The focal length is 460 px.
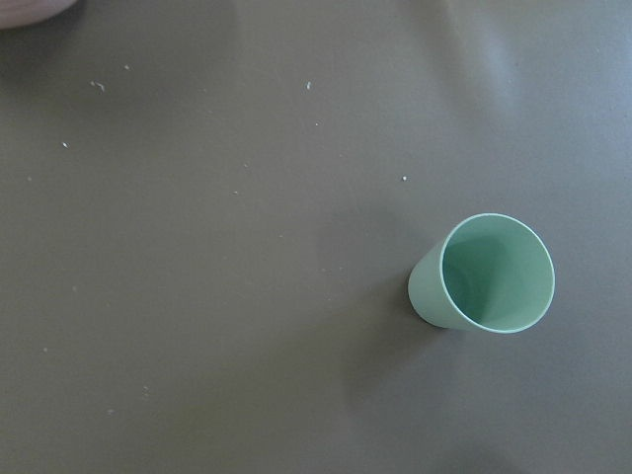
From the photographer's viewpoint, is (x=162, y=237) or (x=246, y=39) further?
(x=246, y=39)

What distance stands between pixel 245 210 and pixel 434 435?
21.5 centimetres

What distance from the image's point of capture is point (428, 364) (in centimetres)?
34.4

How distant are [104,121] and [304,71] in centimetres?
16.6

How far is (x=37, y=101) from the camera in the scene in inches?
13.54

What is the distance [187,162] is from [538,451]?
1.124ft

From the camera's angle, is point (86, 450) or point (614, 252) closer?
point (86, 450)

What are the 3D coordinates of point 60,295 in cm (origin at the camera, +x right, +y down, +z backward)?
(-17.4, 3.8, -31.2)

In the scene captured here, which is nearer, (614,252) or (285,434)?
(285,434)

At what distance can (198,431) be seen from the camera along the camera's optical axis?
0.999ft

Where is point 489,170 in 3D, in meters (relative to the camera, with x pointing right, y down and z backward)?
(0.150, -0.060, -0.399)

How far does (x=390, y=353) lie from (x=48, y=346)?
235 millimetres

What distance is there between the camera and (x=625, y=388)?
0.367 meters

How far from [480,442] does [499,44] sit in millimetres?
354

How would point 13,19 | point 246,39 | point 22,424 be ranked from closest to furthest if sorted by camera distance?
point 22,424
point 13,19
point 246,39

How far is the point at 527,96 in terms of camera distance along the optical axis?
427 millimetres

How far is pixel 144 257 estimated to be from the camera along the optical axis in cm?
32.8

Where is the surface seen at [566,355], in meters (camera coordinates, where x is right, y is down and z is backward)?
(0.199, 0.093, -0.366)

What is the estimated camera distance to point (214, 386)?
1.030 feet

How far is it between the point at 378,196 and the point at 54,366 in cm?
26.2

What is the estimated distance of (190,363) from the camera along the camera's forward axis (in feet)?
1.033

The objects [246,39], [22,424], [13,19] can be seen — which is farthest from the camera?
[246,39]

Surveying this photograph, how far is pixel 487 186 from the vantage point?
394 mm
